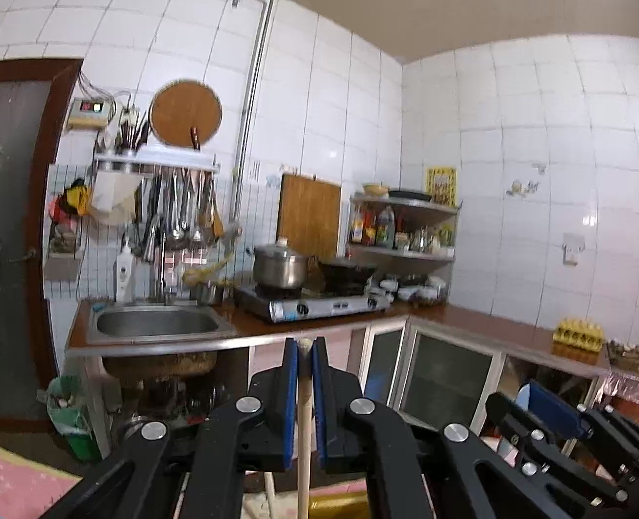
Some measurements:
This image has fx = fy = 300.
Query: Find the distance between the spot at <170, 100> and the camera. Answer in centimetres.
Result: 117.6 centimetres
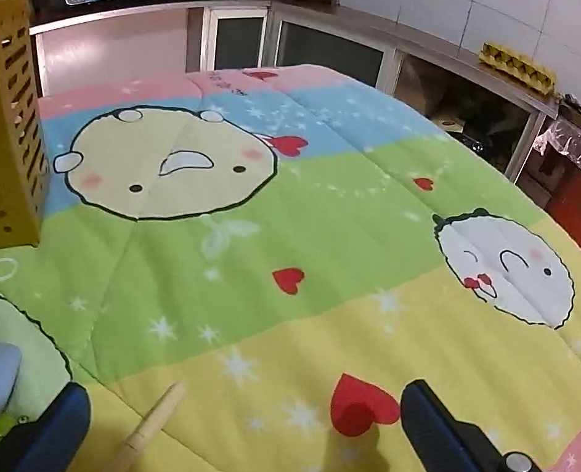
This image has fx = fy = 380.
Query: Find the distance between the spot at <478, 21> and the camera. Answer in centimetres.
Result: 134.1 centimetres
